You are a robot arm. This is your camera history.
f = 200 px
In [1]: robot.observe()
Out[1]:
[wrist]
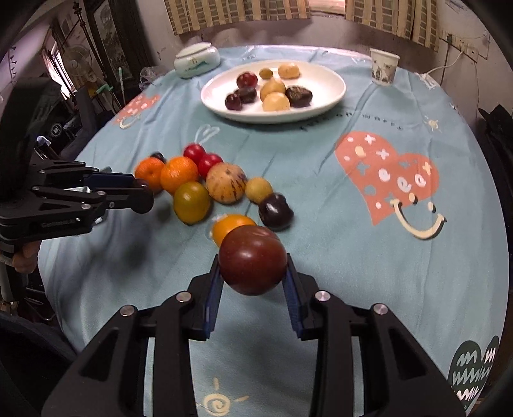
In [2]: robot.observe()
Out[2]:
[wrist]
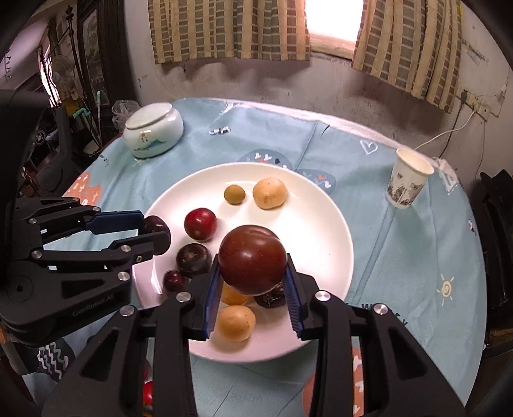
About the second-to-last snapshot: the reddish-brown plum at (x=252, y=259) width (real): 36 millimetres.
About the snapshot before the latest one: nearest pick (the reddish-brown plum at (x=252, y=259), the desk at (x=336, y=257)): The reddish-brown plum.
